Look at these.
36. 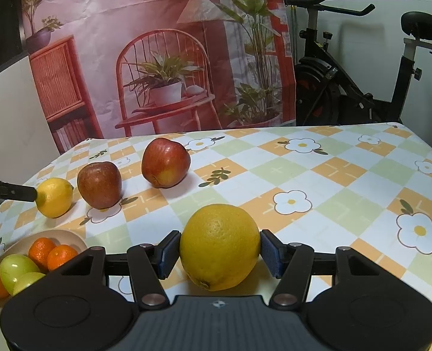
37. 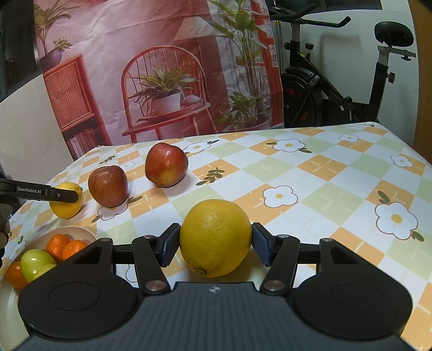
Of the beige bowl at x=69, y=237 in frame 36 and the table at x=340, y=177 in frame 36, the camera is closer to the beige bowl.
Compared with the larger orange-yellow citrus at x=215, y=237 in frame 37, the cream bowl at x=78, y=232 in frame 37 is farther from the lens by 3.3 inches.
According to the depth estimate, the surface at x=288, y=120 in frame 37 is 50.8 inches from the camera.
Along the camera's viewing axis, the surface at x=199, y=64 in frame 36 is 35.8 inches out.
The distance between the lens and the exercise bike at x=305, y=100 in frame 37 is 42.7 inches.
